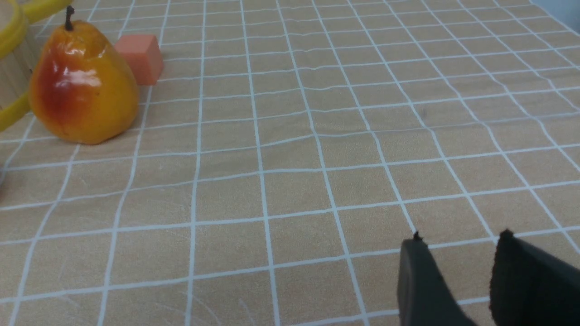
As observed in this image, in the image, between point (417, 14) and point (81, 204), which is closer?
point (81, 204)

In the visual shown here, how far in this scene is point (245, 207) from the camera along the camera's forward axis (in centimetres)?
28.2

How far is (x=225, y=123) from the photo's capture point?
0.35 metres

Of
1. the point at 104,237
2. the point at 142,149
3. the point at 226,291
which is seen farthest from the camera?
the point at 142,149

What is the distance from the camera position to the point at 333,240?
26.0 cm

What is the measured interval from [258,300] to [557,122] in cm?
28.6

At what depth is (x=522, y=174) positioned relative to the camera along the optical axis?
0.986ft

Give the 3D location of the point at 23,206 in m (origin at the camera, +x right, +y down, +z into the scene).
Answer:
(-0.192, 0.025, 0.287)

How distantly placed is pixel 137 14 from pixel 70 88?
0.27 m

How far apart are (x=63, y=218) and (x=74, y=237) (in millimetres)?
22

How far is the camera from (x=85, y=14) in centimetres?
52.6

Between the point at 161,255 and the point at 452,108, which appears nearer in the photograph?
the point at 161,255

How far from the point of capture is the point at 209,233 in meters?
0.27

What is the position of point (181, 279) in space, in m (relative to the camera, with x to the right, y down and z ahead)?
(-0.069, 0.064, 0.243)

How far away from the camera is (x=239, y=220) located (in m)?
0.28

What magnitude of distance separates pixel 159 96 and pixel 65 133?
9.5cm

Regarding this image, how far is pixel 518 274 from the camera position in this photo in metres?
0.10

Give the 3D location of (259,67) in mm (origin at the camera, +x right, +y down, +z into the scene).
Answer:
(-40, -106, 423)

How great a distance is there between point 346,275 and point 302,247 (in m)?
0.03

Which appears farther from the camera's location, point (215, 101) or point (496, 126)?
point (215, 101)

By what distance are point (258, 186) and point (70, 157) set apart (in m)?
0.15

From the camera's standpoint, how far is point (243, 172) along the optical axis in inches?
12.11

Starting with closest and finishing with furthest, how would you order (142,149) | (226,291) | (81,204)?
(226,291)
(81,204)
(142,149)
